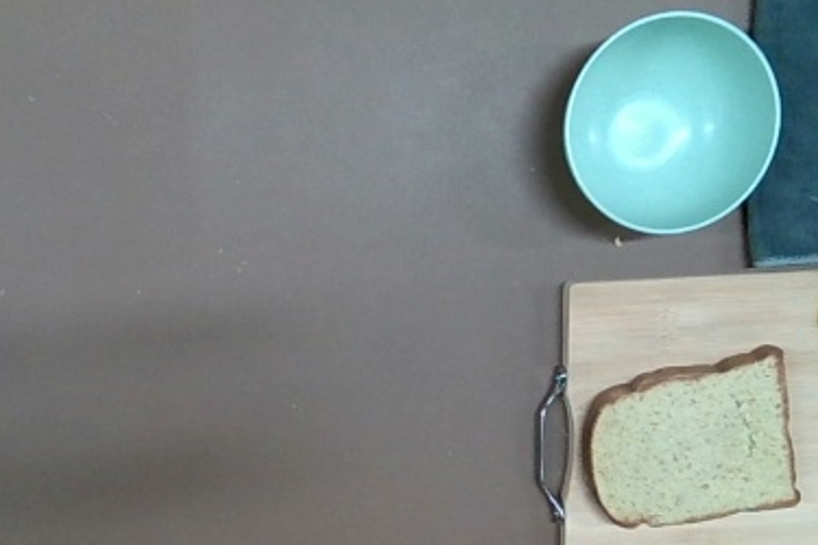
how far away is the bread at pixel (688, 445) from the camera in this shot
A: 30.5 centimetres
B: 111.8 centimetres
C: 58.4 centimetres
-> C: 58.4 centimetres
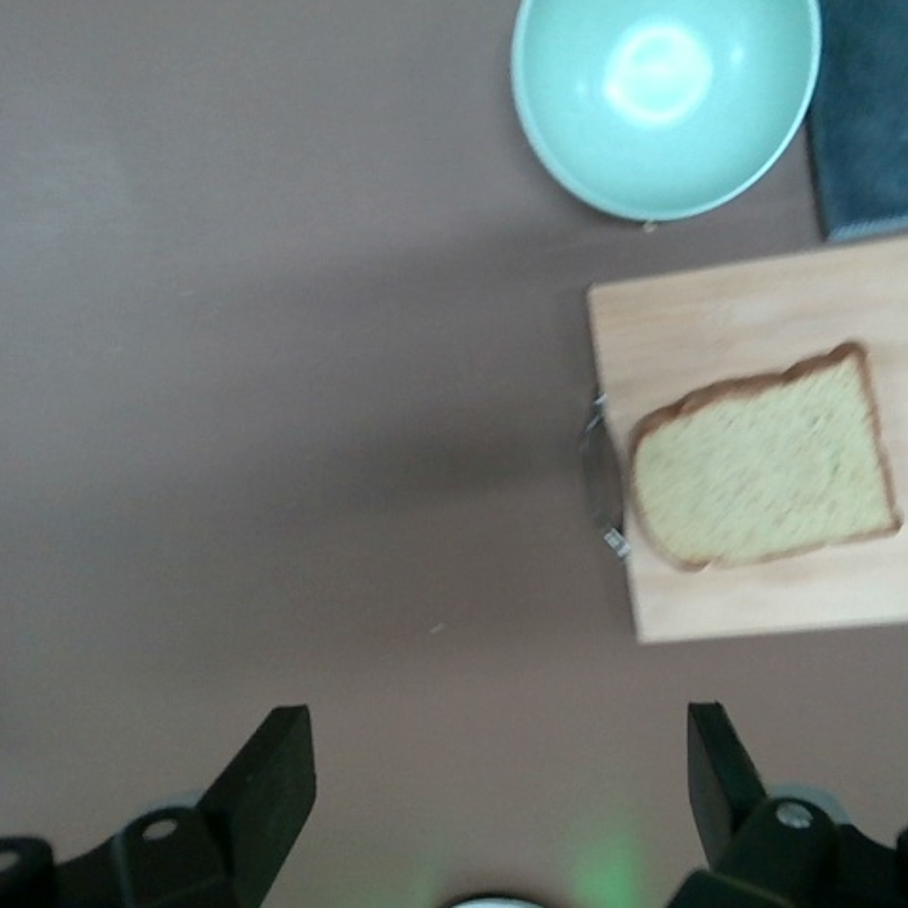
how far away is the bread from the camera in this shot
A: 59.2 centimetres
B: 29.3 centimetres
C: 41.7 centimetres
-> C: 41.7 centimetres
